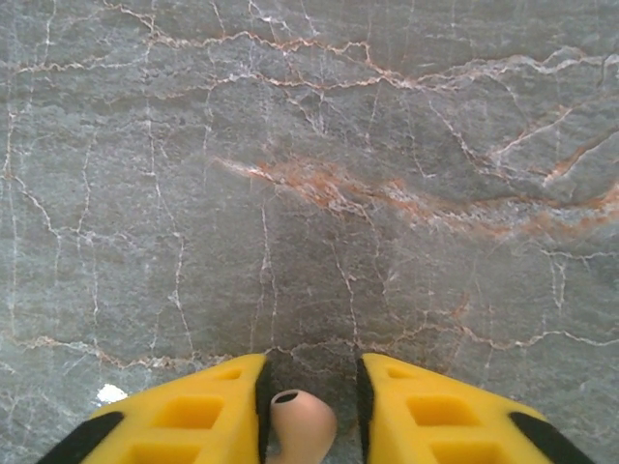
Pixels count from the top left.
1. Is the camera more than 0.041m away from the surface at column 375, row 374?
Yes
2. In three-dimensional space, how far apart are the surface at column 245, row 80 and the surface at column 370, row 224? Answer in meters. Number only.
0.048
3. Depth to the surface at column 598, row 51, please. Answer in meters. Number only.
0.091
4. The surface at column 245, row 80 — depth? Answer in meters. Number only.
0.095
